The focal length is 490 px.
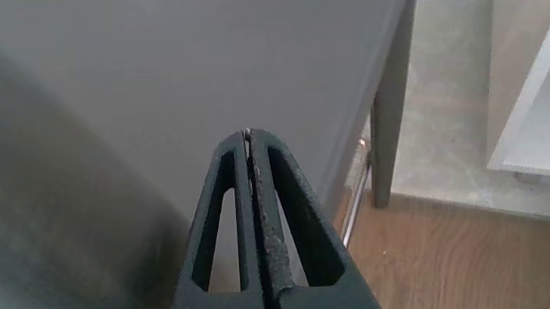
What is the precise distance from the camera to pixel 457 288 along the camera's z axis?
78.5 cm

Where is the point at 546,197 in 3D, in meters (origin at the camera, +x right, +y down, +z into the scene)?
(0.434, 0.070, 0.845)

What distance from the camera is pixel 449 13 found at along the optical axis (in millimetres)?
1097

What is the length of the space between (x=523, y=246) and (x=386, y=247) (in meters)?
0.201

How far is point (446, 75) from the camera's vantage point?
1009mm

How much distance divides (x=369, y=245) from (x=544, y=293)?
25.4cm

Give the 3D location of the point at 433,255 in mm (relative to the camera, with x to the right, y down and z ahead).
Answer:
(250, 163, 817)

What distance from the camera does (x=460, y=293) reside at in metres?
0.780

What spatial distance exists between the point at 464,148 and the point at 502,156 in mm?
155

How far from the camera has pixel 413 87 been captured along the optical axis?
3.316 ft

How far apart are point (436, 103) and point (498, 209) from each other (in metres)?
0.234

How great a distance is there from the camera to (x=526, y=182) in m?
0.863

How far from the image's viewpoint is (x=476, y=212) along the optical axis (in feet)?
2.776

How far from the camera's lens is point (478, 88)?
0.979 metres

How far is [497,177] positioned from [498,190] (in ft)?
0.089

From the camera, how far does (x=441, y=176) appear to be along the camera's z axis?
892mm

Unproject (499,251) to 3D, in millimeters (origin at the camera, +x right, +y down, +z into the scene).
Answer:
(347, 152, 807)
